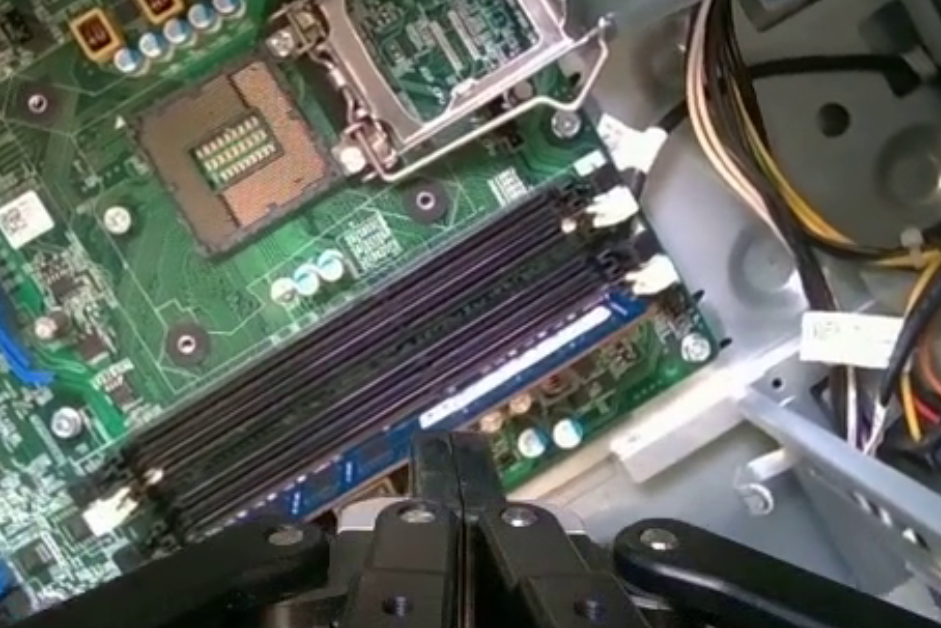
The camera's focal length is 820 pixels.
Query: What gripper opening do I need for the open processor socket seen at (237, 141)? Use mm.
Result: 39 millimetres
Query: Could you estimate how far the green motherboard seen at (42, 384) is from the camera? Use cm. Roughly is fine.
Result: 22 centimetres
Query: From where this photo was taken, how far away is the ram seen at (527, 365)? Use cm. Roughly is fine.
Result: 20 centimetres
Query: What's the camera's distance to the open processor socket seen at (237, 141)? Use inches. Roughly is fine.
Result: 9 inches
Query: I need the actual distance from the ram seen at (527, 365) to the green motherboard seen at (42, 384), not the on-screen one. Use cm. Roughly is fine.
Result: 13 centimetres
